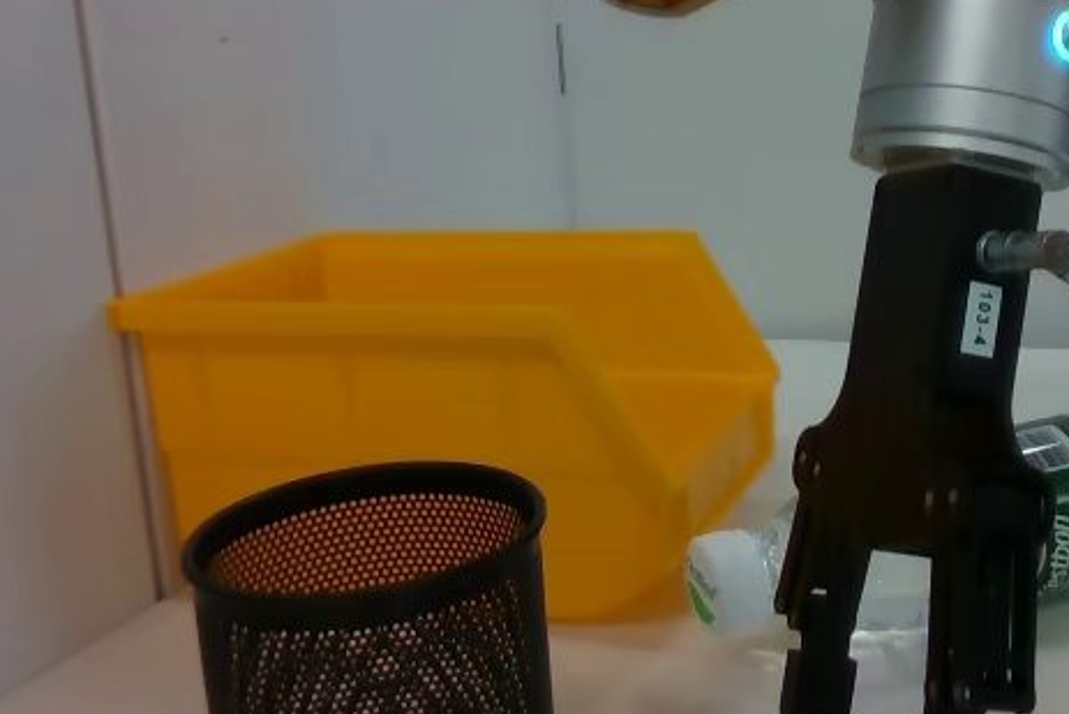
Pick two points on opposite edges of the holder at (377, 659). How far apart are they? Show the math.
Physical span ≈ 7.7 cm
Edge pixels: (201, 655), (547, 637)
Apparent span = √((547 - 201)² + (655 - 637)²) = 346 px
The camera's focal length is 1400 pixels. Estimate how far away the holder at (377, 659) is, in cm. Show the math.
Depth = focal length × physical span / apparent span = 1400 × 7.7 / 346 = 31.2 cm
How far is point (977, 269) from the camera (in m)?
0.322
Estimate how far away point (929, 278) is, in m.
0.324
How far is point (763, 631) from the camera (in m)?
0.487
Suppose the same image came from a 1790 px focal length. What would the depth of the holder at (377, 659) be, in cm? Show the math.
Depth = focal length × physical span / apparent span = 1790 × 7.7 / 346 = 39.8 cm
